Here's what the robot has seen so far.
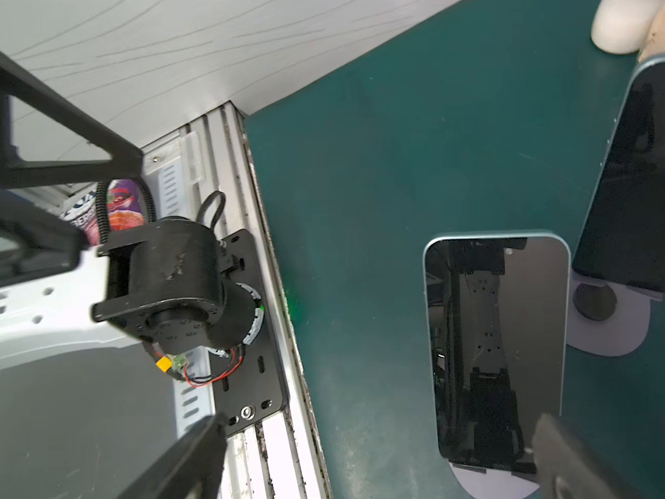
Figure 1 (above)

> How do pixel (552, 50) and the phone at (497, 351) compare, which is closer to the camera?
Closer: the phone at (497, 351)
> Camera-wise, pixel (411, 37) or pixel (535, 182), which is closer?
Pixel (535, 182).
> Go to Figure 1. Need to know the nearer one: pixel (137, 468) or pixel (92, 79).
The closer one is pixel (137, 468).
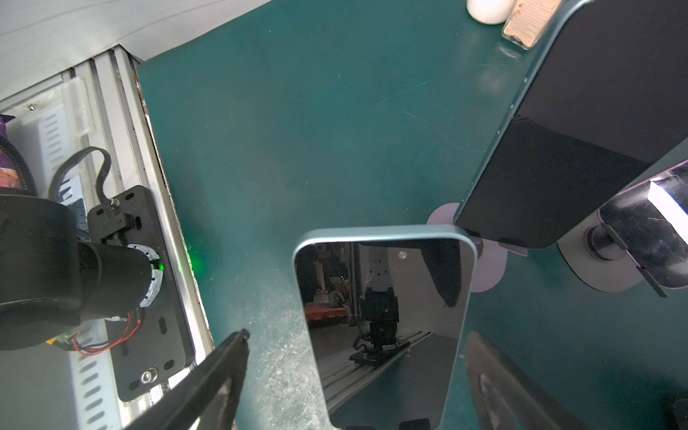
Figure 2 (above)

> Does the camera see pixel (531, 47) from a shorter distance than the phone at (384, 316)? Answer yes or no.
No.
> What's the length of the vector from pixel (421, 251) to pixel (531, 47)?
My estimate is 34.6 cm.
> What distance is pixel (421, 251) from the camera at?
Close to 8.9 cm.
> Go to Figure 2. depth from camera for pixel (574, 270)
The camera is 23.4 cm from pixel (574, 270).
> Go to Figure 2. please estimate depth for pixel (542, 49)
It's 9.4 cm away.
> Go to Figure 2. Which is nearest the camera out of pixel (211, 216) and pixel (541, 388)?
Pixel (541, 388) sits closer.
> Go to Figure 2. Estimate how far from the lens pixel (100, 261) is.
It's 19.9 cm away.
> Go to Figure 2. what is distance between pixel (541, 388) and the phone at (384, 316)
About 5.6 cm, straight-line.
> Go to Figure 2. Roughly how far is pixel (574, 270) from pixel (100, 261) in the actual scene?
Roughly 42.3 cm.
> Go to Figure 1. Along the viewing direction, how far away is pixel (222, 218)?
Roughly 46.7 cm.
